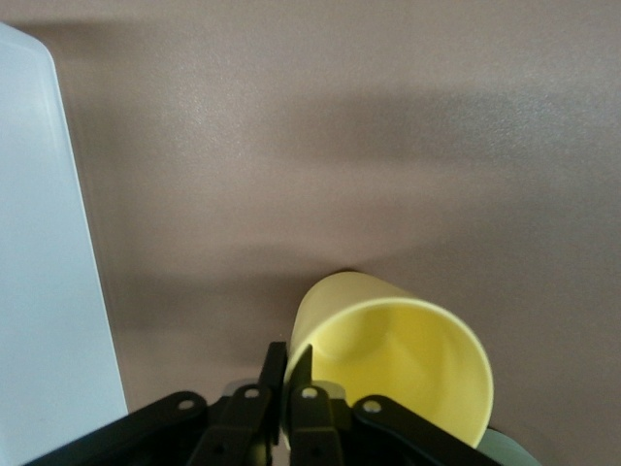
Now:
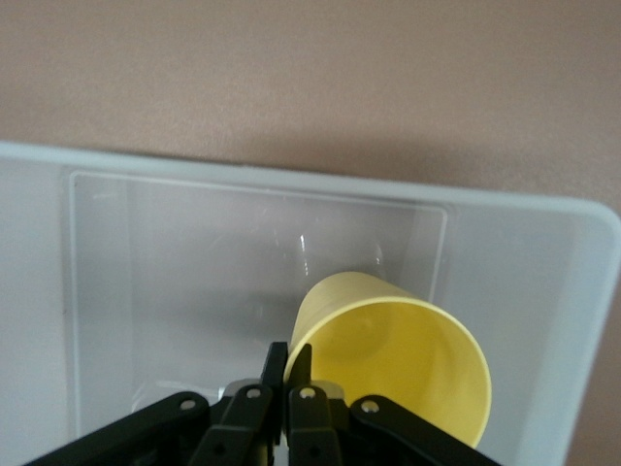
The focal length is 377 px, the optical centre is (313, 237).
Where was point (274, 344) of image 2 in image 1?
on the gripper
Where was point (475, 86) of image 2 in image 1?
out of view
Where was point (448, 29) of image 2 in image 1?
out of view
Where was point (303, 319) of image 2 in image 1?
moved
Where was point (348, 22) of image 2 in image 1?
out of view
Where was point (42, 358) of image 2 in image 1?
out of view
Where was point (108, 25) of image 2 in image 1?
out of view
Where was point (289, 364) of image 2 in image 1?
on the gripper
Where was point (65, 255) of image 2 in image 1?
out of view
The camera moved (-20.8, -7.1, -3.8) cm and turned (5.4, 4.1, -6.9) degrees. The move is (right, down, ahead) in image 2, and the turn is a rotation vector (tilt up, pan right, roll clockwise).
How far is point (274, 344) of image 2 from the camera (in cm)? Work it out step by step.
Match in image 1: it moves with the camera, so can't triangulate
Depth by eye: about 15.9 cm
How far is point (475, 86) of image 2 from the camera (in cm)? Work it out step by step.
Match in image 1: out of view, so can't triangulate
Depth by eye: about 19.9 cm
